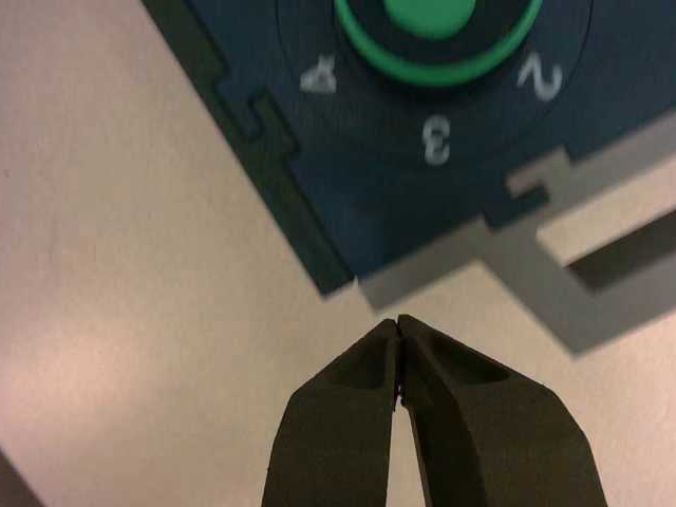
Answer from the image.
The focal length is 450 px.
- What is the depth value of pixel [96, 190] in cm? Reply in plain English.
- Pixel [96, 190] sits about 21.6 centimeters away.
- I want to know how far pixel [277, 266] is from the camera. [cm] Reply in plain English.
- The camera is 21.1 centimeters from pixel [277, 266].
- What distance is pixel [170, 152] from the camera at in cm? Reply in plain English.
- Depth: 20.7 centimeters.
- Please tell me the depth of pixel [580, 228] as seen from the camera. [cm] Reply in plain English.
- 18.9 centimeters or so.
